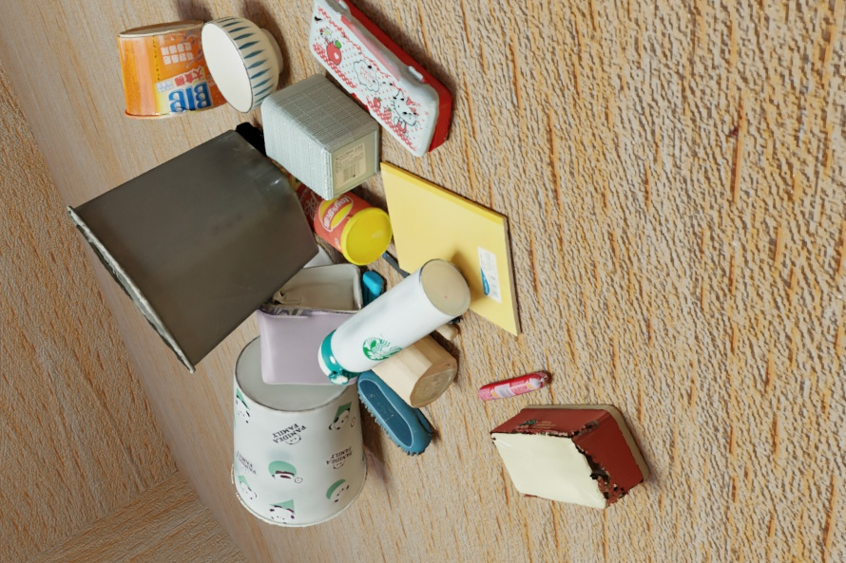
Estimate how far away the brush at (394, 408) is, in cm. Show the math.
Edge pixels: (360, 374), (426, 447)
Physical size across the view ≈ 13.9 cm
Size in the image = √((426 − 360)² + (447 − 374)²) = 98 px
Focal length ≈ 870 px
Distance from the camera = focal length × physical size / size in the image = 870 × 13.9 / 98 = 123.4 cm
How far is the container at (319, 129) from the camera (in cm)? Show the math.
Edge pixels: (271, 94), (369, 178)
Physical size across the view ≈ 14.5 cm
Size in the image = √((369 − 271)² + (178 − 94)²) = 129 px
Distance from the camera = focal length × physical size / size in the image = 870 × 14.5 / 129 = 97.8 cm
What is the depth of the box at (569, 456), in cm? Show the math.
Edge pixels: (500, 456), (643, 456)
Physical size across the view ≈ 14.6 cm
Size in the image = 643 − 500 = 143 px
Distance from the camera = focal length × physical size / size in the image = 870 × 14.6 / 143 = 88.8 cm
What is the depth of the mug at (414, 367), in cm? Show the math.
Edge pixels: (396, 353), (440, 395)
Physical size across the view ≈ 7.6 cm
Size in the image = √((440 − 396)² + (395 − 353)²) = 61 px
Distance from the camera = focal length × physical size / size in the image = 870 × 7.6 / 61 = 108.4 cm
